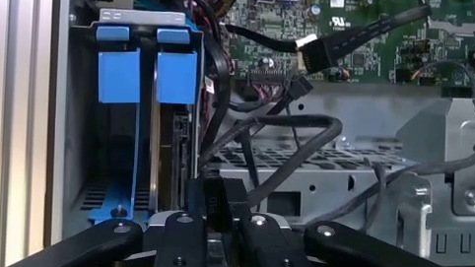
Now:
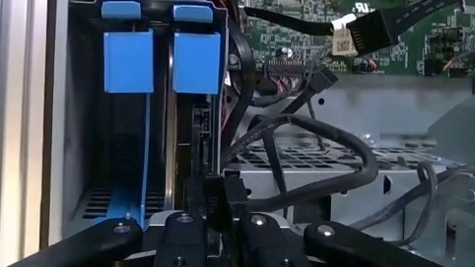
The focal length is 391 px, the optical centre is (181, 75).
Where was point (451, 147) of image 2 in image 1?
[414, 149]
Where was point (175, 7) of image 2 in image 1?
[159, 30]
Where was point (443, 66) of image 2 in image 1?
[412, 75]
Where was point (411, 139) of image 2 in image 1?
[384, 142]
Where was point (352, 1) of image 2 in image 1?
[329, 15]
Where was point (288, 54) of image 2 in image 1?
[269, 64]
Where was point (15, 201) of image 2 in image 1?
[21, 196]
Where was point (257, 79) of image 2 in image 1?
[242, 86]
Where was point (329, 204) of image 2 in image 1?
[299, 199]
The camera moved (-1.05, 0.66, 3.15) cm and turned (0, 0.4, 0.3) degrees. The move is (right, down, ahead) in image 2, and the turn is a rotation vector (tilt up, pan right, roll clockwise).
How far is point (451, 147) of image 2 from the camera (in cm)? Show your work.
Match in image 1: (414, 149)
Lens distortion: small
Corrected for the turn = (414, 149) rotated by (0, -0.4, -0.3) degrees = (411, 147)
Parallax in x = 411 - 451 = -40 px
Pixels from centre = 411 - 181 = 230 px
Depth = (focal length * move right - pixels from centre * move ahead) / parallax = (391 * (-1.05) - 230 * 3.15) / (-40) = (-410.55 - 724.5) / (-40) = -1135.05 / (-40) = 28.4 cm
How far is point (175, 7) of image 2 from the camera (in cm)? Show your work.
Match in image 1: (159, 30)
Lens distortion: small
Corrected for the turn = (159, 30) rotated by (0, -0.4, -0.3) degrees = (156, 30)
Parallax in y = 30 - 7 = 23 px
Pixels from centre = 30 - 75 = -45 px
Depth = (focal length * move down - pixels from centre * move ahead) / parallax = (391 * 0.66 - (-45) * 3.15) / 23 = (258.06 - (-141.75)) / 23 = 399.81 / 23 = 17.4 cm
